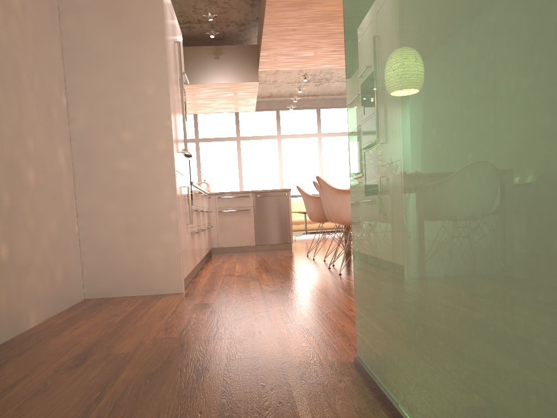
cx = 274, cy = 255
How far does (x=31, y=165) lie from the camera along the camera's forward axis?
108 inches

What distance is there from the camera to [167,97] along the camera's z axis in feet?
11.3

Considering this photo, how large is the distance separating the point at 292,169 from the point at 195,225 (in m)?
7.74

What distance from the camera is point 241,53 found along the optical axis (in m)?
7.51

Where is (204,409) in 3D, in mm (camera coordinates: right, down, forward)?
(-204, 442, 1381)

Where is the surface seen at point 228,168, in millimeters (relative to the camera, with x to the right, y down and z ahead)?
(-1167, -2175, 11982)

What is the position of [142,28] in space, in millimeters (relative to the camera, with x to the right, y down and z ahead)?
(-933, -1600, 3377)

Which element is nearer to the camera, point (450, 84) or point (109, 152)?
point (450, 84)

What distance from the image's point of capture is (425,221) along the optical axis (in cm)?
100

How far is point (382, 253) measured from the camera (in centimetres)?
133

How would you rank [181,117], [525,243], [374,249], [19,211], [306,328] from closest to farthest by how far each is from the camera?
[525,243], [374,249], [306,328], [19,211], [181,117]

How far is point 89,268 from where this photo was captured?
3491mm

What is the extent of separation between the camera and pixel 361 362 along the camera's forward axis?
5.38ft

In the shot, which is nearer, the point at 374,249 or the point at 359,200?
the point at 374,249

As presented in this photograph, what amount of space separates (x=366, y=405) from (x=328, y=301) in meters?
1.58

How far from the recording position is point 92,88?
3389 mm

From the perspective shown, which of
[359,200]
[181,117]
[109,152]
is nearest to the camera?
[359,200]

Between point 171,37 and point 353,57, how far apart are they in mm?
2638

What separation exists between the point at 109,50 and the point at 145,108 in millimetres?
459

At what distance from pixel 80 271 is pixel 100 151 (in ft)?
2.88

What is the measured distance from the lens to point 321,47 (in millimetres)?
6613

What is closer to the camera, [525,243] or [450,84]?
[525,243]

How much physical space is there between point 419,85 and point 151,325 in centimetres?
193
